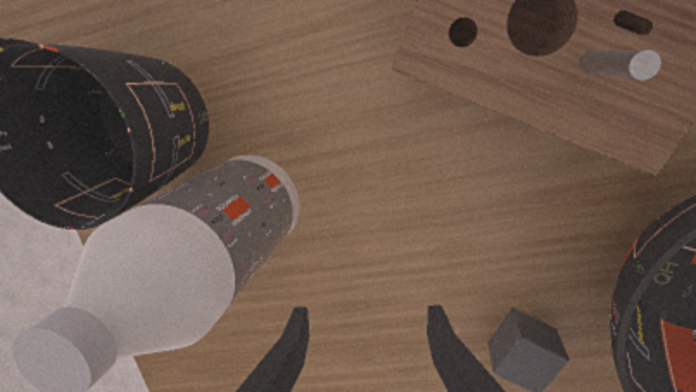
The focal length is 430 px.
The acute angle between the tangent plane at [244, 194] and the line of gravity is 0 degrees.
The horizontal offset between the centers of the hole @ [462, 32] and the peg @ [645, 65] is 5.7 centimetres.
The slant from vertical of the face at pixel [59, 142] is 5 degrees.
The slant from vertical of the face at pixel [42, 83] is 5 degrees.
